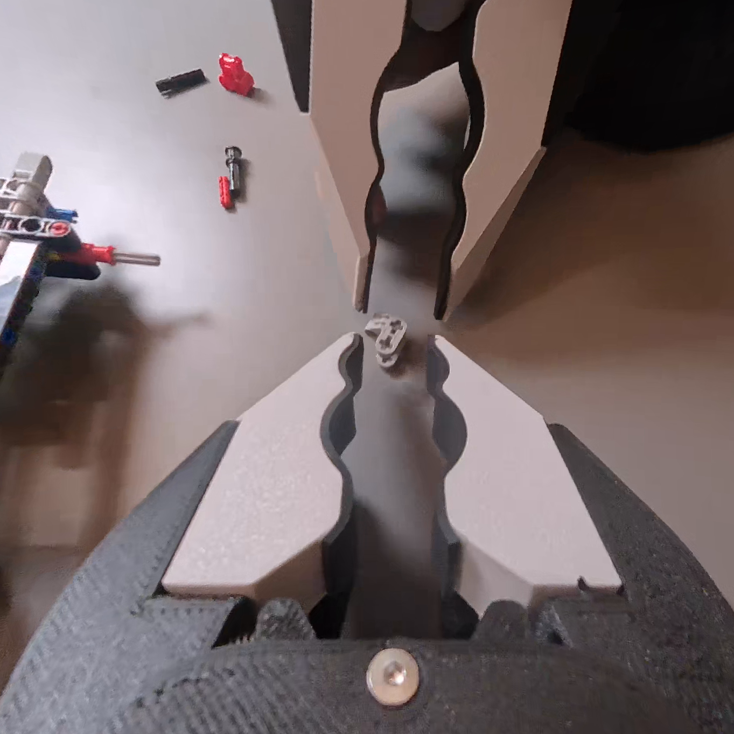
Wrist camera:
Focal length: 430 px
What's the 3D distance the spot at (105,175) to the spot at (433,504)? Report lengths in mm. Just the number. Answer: 207
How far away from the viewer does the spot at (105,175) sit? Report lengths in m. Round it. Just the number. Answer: 0.21
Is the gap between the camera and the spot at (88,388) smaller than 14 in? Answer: yep
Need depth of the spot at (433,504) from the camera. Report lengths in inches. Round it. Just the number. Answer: 6
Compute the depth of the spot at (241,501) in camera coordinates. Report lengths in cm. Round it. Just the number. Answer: 8
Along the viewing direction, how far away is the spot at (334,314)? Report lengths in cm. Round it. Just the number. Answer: 18
